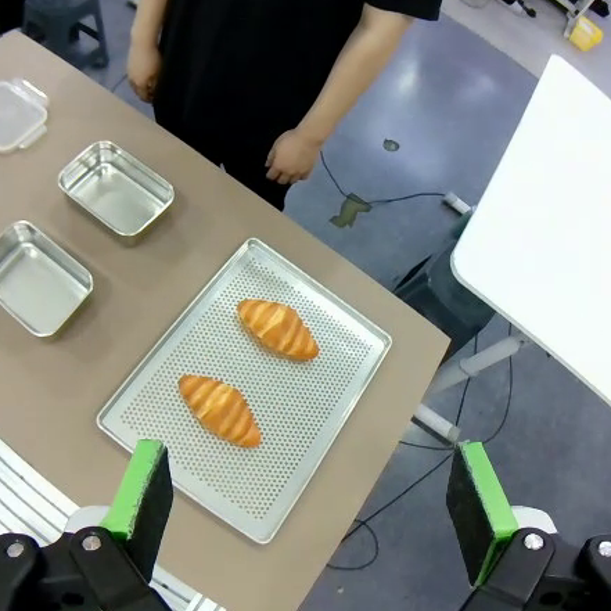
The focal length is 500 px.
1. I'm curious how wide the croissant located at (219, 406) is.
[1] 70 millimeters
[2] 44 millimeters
1
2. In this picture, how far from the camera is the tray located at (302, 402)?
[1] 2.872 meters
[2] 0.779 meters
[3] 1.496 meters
2
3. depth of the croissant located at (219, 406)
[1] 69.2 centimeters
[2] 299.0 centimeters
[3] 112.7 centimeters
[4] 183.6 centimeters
1
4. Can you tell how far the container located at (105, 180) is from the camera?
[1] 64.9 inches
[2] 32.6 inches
2
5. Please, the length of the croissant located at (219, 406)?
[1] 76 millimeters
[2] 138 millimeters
2
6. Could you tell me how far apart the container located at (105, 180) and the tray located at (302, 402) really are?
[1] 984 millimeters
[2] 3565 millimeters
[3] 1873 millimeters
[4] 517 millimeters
4
